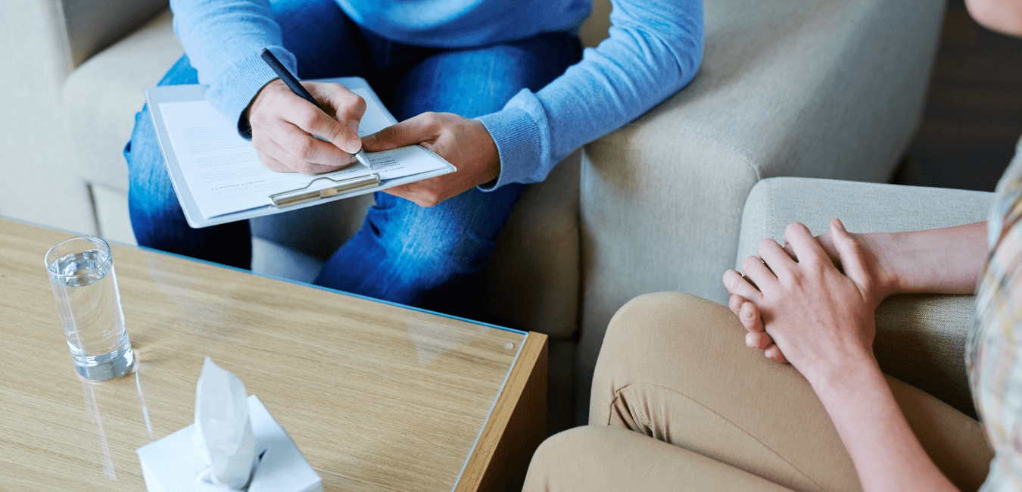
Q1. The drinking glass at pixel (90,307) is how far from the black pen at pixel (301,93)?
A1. A string stretched from the black pen at pixel (301,93) to the drinking glass at pixel (90,307) would measure 24.9 cm.

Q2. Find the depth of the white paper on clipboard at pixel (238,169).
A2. The scene depth at the white paper on clipboard at pixel (238,169) is 92.5 cm.

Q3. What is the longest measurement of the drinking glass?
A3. In the real world, the longest dimension of the drinking glass is about 11.5 cm.

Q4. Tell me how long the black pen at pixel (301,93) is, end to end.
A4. The estimated length of the black pen at pixel (301,93) is 14.3 cm.

